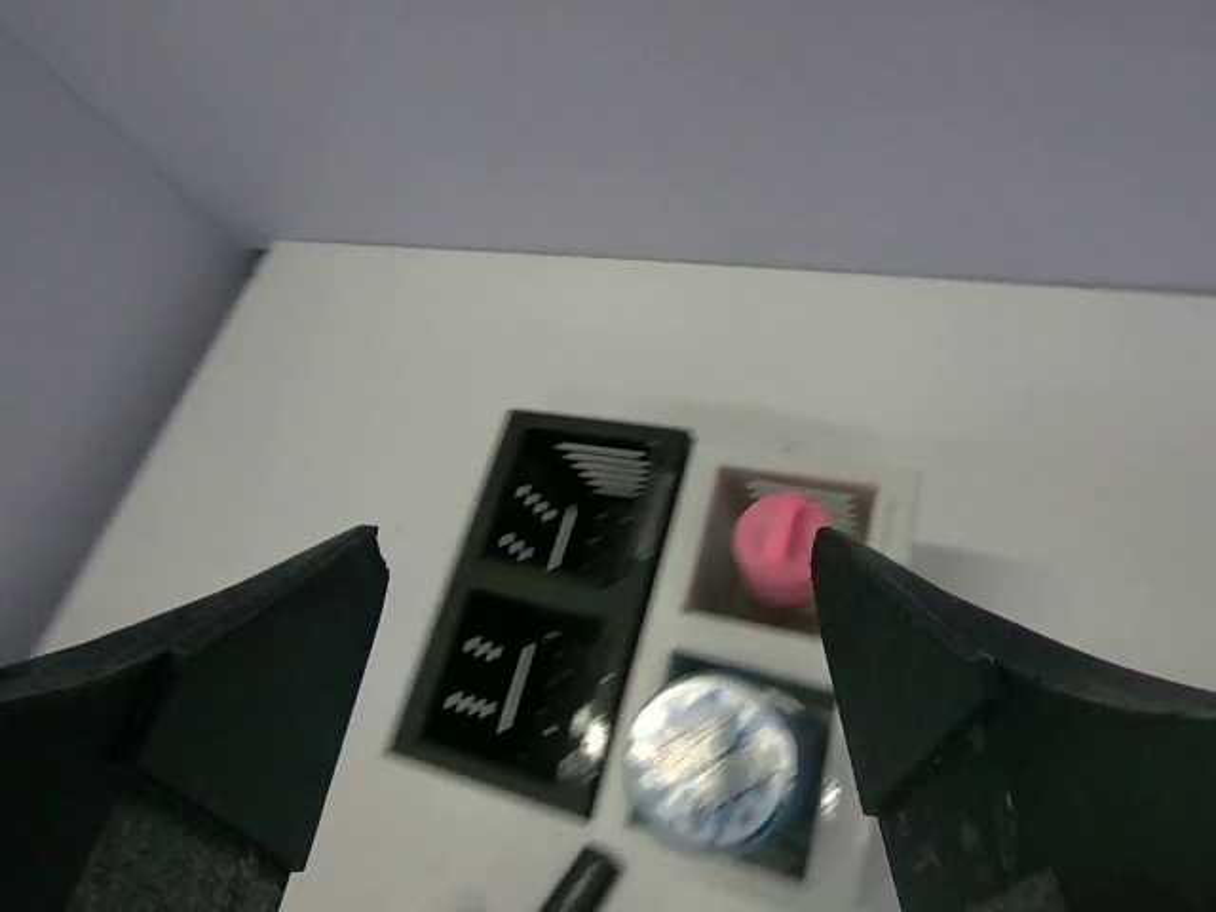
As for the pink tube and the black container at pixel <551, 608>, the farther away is the black container.
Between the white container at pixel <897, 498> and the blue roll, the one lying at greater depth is the white container.
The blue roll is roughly 6.5cm across.
